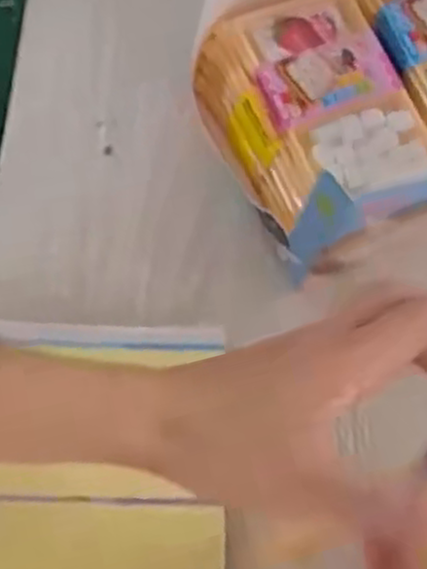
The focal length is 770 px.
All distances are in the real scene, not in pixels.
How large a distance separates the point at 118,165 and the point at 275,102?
110 millimetres

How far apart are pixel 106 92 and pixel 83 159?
5.2cm

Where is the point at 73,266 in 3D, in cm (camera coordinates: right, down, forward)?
(-7.8, -1.0, 42.3)

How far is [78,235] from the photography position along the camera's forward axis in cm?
42.8

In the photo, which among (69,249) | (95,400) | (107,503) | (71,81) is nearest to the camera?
(95,400)

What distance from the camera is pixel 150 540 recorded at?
379mm

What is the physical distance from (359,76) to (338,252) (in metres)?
0.096

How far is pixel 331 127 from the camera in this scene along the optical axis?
388 mm

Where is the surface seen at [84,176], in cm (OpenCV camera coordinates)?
(-7.6, -6.3, 44.3)

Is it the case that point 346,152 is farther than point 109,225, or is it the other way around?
point 109,225

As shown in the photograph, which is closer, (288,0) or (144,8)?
(288,0)

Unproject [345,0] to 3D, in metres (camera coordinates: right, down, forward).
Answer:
(0.071, -0.153, 0.416)

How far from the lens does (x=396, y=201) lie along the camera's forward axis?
13.21 inches

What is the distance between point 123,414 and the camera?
0.285 metres

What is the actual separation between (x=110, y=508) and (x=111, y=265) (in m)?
0.132

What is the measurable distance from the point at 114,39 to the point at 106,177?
103 mm

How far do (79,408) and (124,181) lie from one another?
7.69 inches

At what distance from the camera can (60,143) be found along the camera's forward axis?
0.451 metres

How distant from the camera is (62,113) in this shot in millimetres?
459

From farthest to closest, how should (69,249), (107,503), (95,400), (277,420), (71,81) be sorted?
(71,81), (69,249), (107,503), (95,400), (277,420)

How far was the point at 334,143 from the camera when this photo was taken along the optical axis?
0.387m

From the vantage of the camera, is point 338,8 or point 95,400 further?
point 338,8

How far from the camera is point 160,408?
0.278 meters
